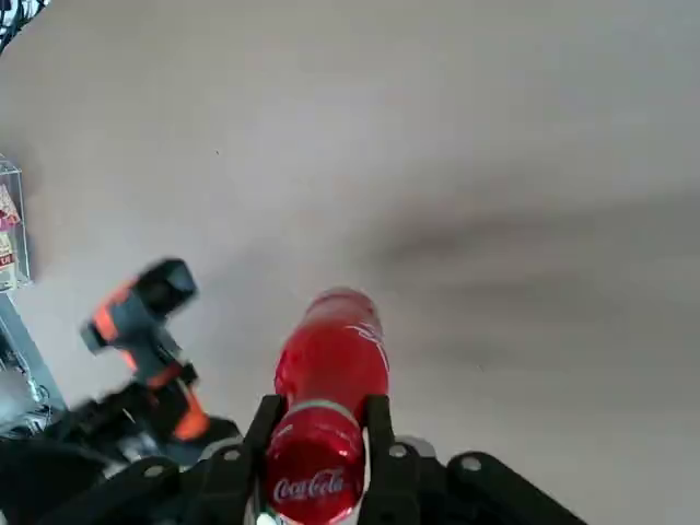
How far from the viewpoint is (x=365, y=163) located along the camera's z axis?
1.570 ft

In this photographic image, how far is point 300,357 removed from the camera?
0.558 feet

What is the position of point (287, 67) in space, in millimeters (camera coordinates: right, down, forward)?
(-74, -227, 486)

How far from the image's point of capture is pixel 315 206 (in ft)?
1.71

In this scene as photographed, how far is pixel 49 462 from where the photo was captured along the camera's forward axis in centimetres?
25.8

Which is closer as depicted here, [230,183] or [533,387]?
[533,387]

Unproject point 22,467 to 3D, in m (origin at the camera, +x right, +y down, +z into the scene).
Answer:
(-0.195, 0.120, 0.249)

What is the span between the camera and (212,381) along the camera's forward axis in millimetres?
713

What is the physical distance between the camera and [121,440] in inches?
11.14

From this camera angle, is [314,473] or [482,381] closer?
[314,473]

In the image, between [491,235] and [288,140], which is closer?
[491,235]

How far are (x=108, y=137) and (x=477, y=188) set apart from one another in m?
0.56

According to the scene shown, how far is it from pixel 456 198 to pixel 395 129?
0.10m

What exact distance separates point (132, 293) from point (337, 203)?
0.27m

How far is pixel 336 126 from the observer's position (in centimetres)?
48.0

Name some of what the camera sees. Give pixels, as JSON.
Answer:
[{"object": "Coca-Cola bottle", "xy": [335, 394]}]

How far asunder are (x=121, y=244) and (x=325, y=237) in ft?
1.34

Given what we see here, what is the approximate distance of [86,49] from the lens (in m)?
0.62
